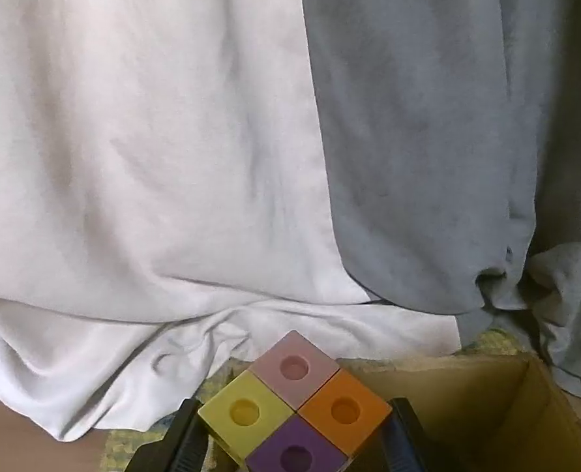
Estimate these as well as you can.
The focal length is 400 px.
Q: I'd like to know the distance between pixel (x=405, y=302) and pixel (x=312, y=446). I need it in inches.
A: Measured point to point, pixel (x=405, y=302) and pixel (x=312, y=446) are 15.7 inches apart.
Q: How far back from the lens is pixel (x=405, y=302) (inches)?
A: The image puts pixel (x=405, y=302) at a depth of 18.5 inches.
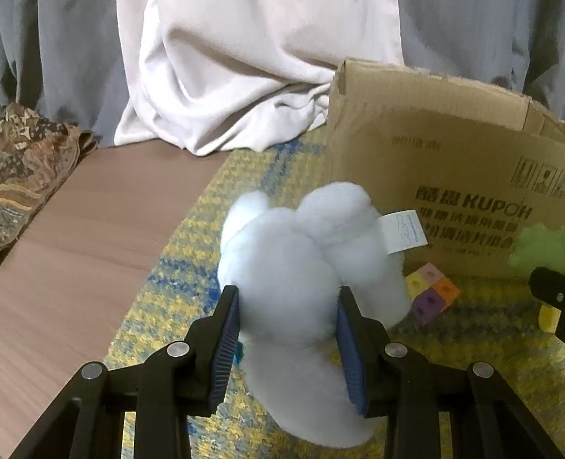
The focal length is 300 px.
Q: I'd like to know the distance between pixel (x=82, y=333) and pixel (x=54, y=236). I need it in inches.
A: Measured point to point, pixel (x=82, y=333) and pixel (x=54, y=236) are 7.2 inches apart.
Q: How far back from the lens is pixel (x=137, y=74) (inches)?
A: The image puts pixel (x=137, y=74) at a depth of 17.7 inches.
